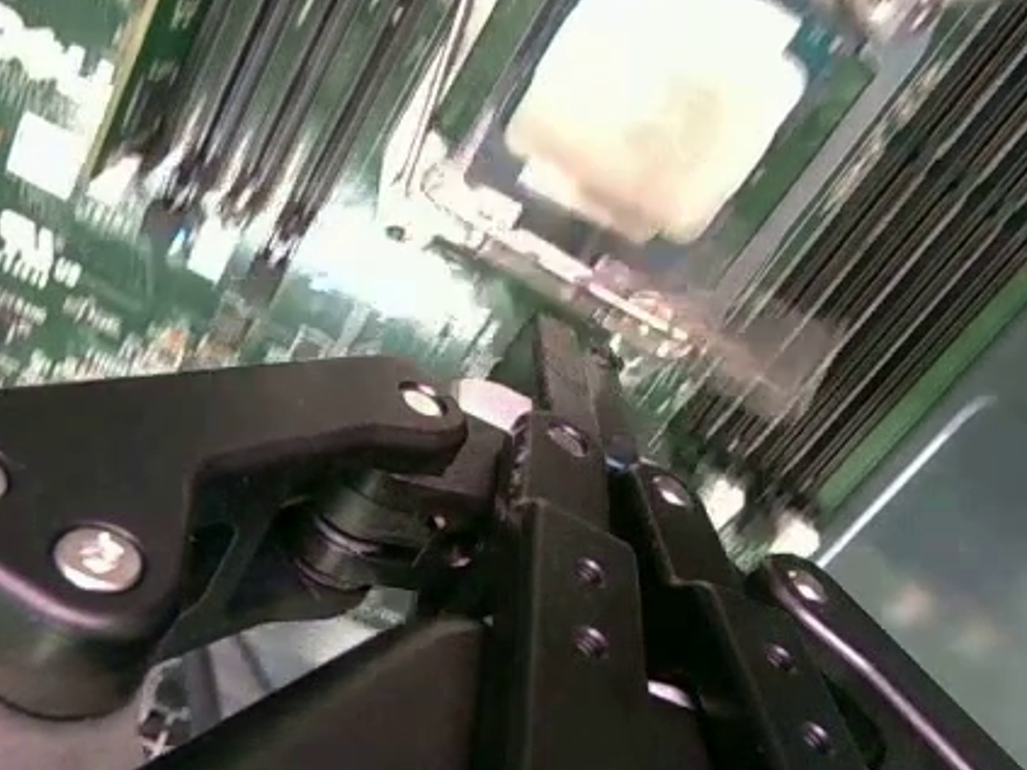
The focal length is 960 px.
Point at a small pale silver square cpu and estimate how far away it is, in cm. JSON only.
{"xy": [661, 91], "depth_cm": 17.3}
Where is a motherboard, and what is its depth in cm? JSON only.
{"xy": [35, 95], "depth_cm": 18.4}
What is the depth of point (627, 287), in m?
0.195
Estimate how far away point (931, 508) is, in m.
0.203
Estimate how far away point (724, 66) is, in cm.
17.1
